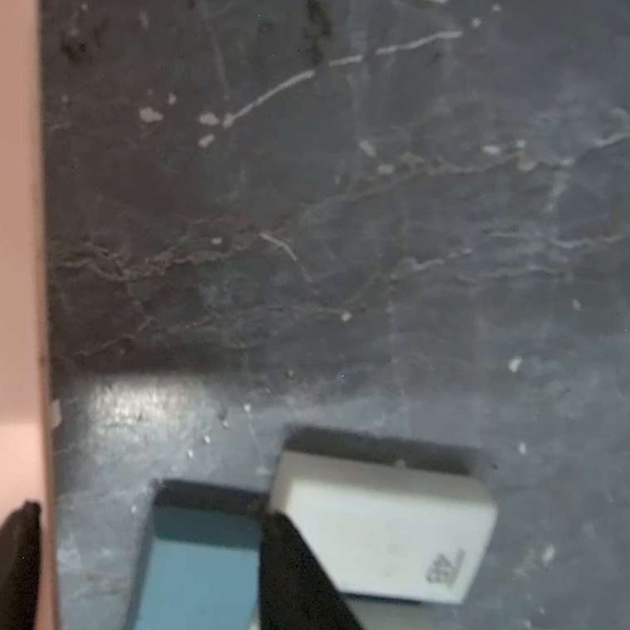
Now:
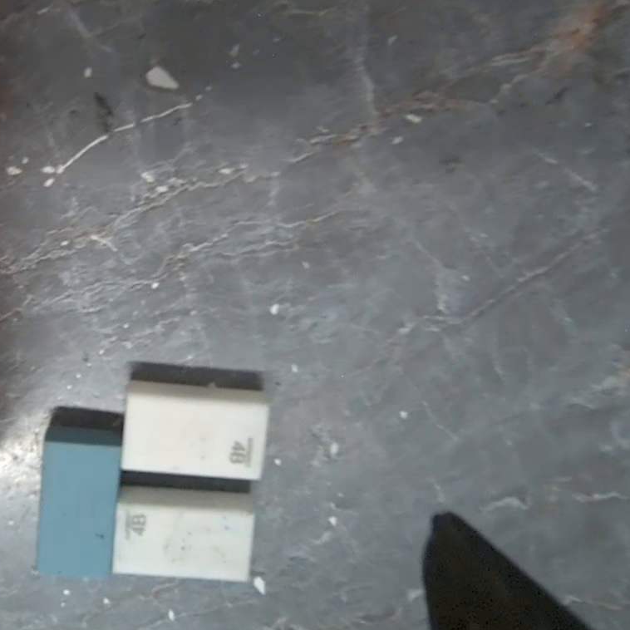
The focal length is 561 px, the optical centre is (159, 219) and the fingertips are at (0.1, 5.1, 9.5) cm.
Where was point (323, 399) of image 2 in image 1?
[551, 491]
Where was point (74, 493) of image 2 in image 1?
[190, 608]
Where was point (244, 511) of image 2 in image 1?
out of view
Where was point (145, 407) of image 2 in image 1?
[317, 502]
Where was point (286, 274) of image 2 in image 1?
[544, 316]
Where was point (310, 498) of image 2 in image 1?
[501, 613]
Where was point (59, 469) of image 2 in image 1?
[172, 577]
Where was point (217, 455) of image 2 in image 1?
[409, 571]
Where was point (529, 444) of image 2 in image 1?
out of view
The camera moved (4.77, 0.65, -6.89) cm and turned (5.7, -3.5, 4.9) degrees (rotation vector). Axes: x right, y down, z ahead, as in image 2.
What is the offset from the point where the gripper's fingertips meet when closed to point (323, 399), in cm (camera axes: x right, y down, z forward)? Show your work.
Match in image 1: (551, 491)
Lens distortion: small
Without the rotation = (551, 491) rotated by (-5.7, 3.5, -4.9) degrees = (655, 539)
Shift in x = 655 − 323 = 332 px
Pixels from centre = 655 − 159 = 496 px
Depth = (focal length × move right − pixels from centre × move ahead) / shift = (561 × 4.77 − 496 × (-6.89)) / 332 = (2675.97 − (-3417.44)) / 332 = 6093.41 / 332 = 18.4 cm
Right of the camera ≈ 5.4 cm
Down from the camera ≈ 5.5 cm
From the fingertips = (right, down, depth) − fingertips = (5.4, 5.5, 18.4) − (0.1, 5.1, 9.5) = (5.3, 0.4, 8.9) cm
Between the fingers? no
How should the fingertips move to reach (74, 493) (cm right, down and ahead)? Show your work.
Match in image 1: (190, 608)
Lens distortion: small
Without the rotation = (190, 608) rotated by (-5.7, 3.5, -4.9) degrees = (267, 694)
Shift in y = 694 − 493 = 201 px
Pixels from centre = 694 − 219 = 475 px
Depth = (focal length × move down − pixels from centre × move ahead) / shift = (561 × 0.65 − 475 × (-6.89)) / 201 = (364.65 − (-3272.75)) / 201 = 3637.4 / 201 = 18.1 cm
Right of the camera ≈ -2.7 cm
Down from the camera ≈ 8.2 cm
From the fingertips = (right, down, depth) − fingertips = (-2.7, 8.2, 18.1) − (0.1, 5.1, 9.5) = (-2.8, 3.1, 8.6) cm
Between the fingers? no
